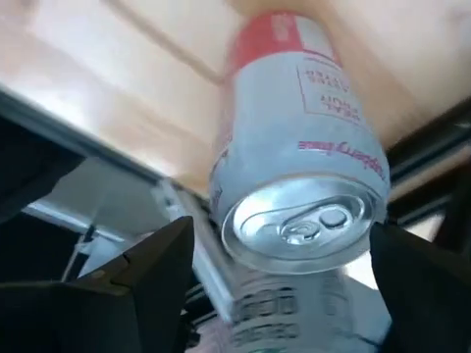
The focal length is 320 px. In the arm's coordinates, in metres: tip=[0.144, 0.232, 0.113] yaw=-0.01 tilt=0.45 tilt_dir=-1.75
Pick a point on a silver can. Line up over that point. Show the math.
Silver can: at (300, 172)
Spot straight below the gripper: (291, 231)
Offset right in the image ≈ 0.001 m
Offset up in the image ≈ 0.027 m
Image right, in the arm's axes = (cos(yaw), sin(yaw)) = (cos(-0.01), sin(-0.01)) = (1.000, -0.010)
Image up, in the arm's axes = (-sin(yaw), cos(yaw)) = (0.010, 1.000)
Move = offset right * image right + offset up * image up = 0.001 * (1.000, -0.010) + 0.027 * (0.010, 1.000) = (0.001, 0.027) m
Goal = tip + move = (0.144, 0.232) + (0.001, 0.027) = (0.145, 0.259) m
Distance to move = sqrt(0.001^2 + 0.027^2) = 0.027 m
Lined up before moving (within 0.02 m)? 0.027 >= 0.02, so no
